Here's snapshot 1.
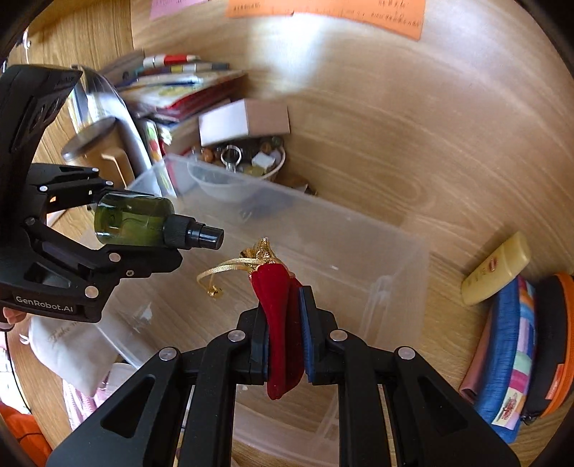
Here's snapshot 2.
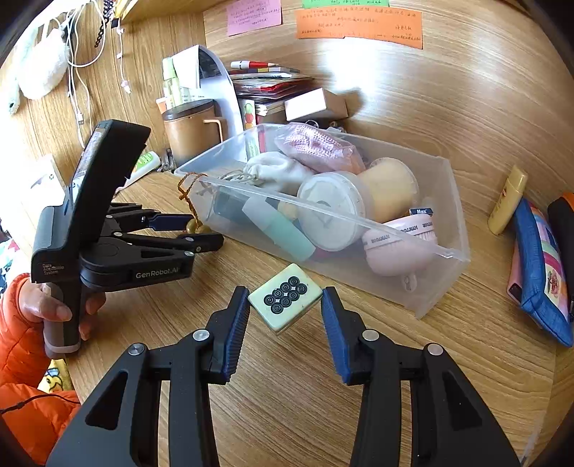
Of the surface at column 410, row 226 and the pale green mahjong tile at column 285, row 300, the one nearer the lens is the pale green mahjong tile at column 285, row 300.
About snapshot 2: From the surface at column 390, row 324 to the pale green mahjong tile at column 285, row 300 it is 10cm.
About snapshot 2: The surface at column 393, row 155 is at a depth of 22cm.
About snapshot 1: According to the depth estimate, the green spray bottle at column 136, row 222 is 11cm from the camera.
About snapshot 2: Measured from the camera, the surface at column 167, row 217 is 21cm away.
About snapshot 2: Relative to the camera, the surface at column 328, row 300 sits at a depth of 10cm.
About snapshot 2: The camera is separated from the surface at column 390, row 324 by 15cm.
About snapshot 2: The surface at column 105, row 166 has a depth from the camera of 9cm.
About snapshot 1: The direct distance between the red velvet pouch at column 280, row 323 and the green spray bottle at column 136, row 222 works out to 10cm.
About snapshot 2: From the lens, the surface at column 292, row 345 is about 15cm away.
